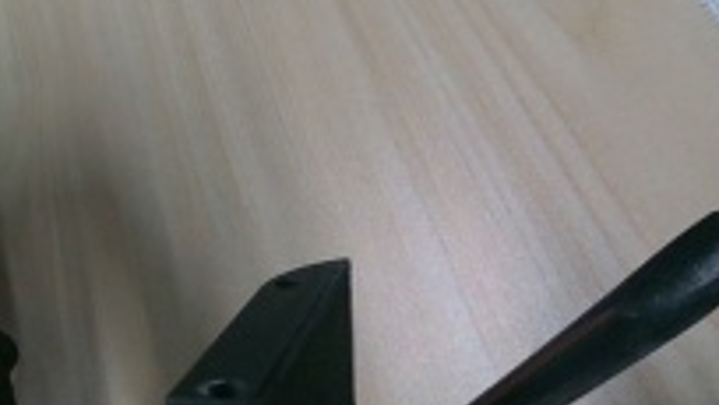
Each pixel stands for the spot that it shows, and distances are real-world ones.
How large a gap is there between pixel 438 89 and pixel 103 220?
10.6cm

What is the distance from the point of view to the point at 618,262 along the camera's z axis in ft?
0.481

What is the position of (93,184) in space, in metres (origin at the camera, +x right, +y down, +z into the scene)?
(-0.075, -0.004, 0.238)

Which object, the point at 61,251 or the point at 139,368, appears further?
the point at 61,251

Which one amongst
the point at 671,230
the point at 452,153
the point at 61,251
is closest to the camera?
the point at 671,230

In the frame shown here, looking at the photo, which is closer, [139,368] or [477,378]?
[477,378]

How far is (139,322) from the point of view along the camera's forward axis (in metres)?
0.210

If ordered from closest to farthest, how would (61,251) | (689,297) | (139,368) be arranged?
1. (689,297)
2. (139,368)
3. (61,251)

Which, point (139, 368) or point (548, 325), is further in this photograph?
point (139, 368)

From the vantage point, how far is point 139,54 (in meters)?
0.246

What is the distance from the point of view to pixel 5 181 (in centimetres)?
26.0

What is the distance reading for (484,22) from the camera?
7.21 inches

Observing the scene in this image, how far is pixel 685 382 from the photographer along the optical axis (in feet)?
0.434

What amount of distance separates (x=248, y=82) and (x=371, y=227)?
0.205 ft

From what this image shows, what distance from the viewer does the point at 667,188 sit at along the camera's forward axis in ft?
0.479

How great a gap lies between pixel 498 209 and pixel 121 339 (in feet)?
0.355

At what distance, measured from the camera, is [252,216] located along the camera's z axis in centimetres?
20.1

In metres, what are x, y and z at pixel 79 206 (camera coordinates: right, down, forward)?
(-0.079, 0.002, 0.238)

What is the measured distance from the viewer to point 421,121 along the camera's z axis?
0.602 ft

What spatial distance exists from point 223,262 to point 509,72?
0.086 metres

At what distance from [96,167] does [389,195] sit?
0.101 metres

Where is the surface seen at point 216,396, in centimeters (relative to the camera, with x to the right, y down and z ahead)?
(-1.3, 1.8, 7.2)

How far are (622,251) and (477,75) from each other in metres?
0.056
